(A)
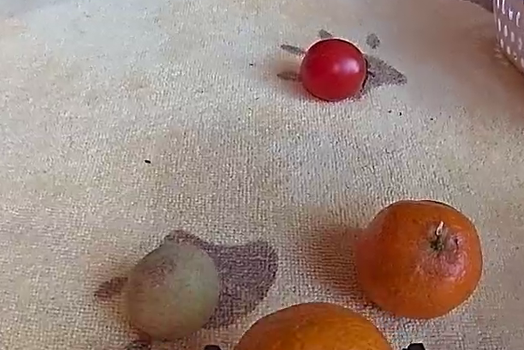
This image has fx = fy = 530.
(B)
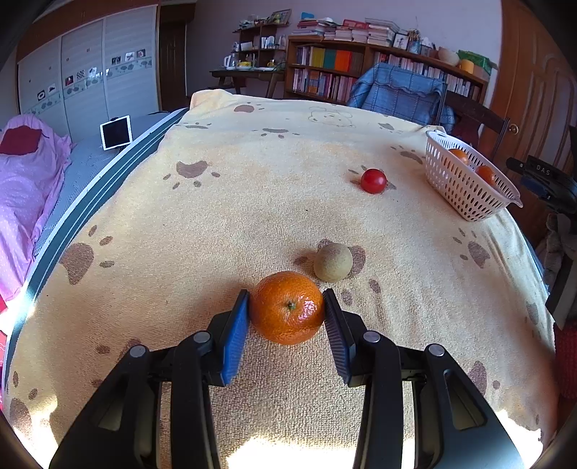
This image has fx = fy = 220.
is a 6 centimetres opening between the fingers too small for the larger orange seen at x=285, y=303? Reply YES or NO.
NO

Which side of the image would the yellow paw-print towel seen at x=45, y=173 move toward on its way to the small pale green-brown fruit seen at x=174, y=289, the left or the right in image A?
right

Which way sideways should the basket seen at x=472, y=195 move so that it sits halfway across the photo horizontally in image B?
left

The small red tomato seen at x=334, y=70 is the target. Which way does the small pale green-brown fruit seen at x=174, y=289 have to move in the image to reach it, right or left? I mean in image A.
right

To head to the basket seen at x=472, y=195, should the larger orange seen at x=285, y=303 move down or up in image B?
up

